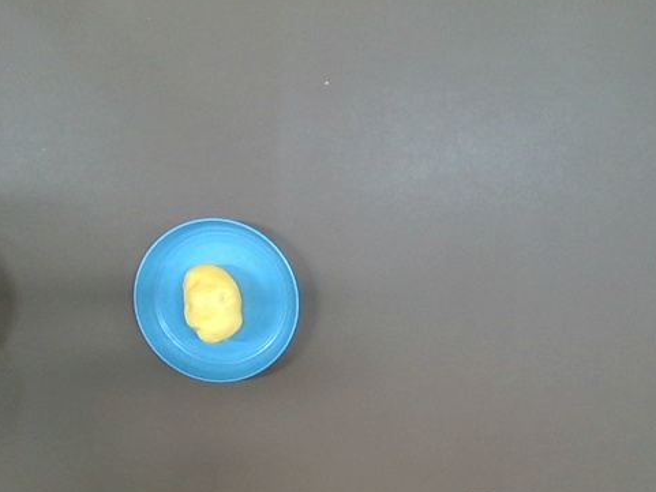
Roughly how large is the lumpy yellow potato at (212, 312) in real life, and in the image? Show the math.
Real size ≈ 9.1 cm
Edges: (210, 264), (214, 343)
Size in the image = √((214 - 210)² + (343 - 264)²) = 79 px
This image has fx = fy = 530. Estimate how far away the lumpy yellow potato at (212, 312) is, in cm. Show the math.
Distance = focal length × real size / size in the image = 530 × 9.1 / 79 = 61.1 cm
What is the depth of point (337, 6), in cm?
58.0
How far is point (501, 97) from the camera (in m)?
0.593
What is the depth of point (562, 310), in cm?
63.6
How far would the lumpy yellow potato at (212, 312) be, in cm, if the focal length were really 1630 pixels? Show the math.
Distance = focal length × real size / size in the image = 1630 × 9.1 / 79 = 187.8 cm
